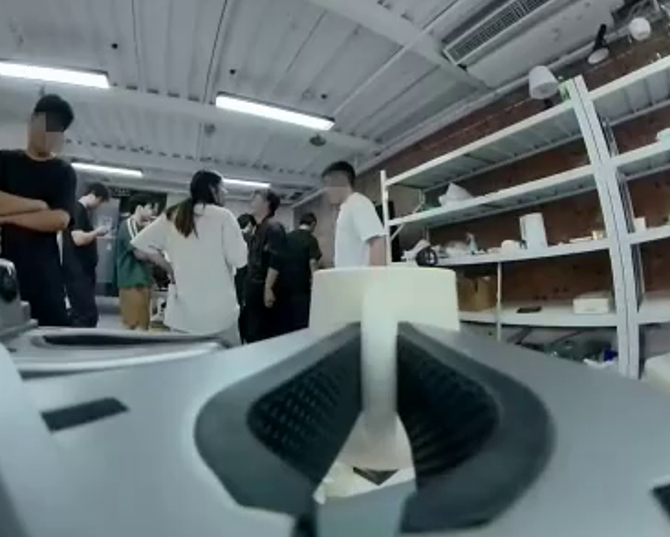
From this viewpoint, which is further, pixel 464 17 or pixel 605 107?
pixel 464 17

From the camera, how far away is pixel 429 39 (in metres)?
1.766

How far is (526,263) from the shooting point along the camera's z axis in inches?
86.86

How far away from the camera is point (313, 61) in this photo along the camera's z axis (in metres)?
2.248

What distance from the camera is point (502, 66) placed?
172.5 centimetres

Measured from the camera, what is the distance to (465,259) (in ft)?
6.943

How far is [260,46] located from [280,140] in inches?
85.15

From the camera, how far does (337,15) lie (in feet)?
5.391

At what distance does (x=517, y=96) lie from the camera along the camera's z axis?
6.549ft

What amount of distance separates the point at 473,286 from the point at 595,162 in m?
1.301

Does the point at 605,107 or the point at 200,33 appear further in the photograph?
the point at 200,33

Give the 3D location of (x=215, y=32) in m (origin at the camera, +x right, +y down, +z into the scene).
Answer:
(-1.186, -2.012, 1.820)

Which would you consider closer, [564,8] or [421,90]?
[564,8]

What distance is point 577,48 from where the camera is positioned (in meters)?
1.279

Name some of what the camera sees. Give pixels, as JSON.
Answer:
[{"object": "pale handle", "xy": [379, 402]}]

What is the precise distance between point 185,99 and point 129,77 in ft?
2.440

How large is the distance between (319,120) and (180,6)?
177.7 centimetres

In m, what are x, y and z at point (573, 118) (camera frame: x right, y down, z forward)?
(1.659, -0.940, 1.281)
